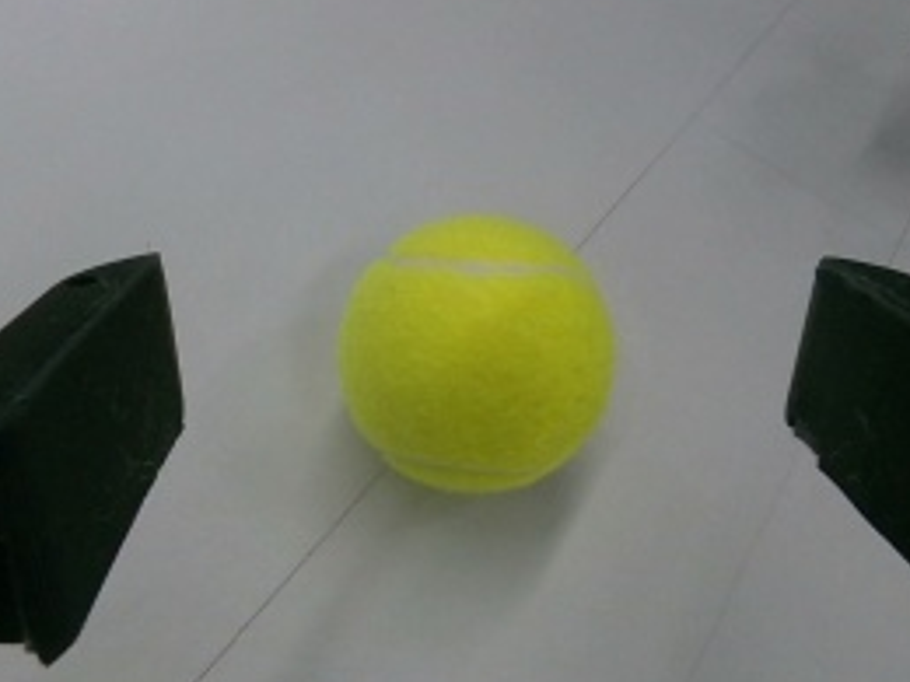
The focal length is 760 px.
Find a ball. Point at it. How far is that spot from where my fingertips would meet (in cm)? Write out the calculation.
Where the fingertips would meet: at (470, 331), depth ≈ 10.8 cm
Ball: at (477, 351), depth ≈ 15.7 cm
Ahead = object depth − fingertip depth = 15.7 − 10.8 = 4.9 cm
Right of the fingertips ≈ 0.4 cm
Down from the fingertips ≈ 0.2 cm
Distance = √(ahead² + right² + down²) = √(4.9² + 0.4² + 0.2²) = 4.9 cm
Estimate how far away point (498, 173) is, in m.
0.27
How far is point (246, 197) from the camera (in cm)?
24.1
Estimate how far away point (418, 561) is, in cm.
19.0
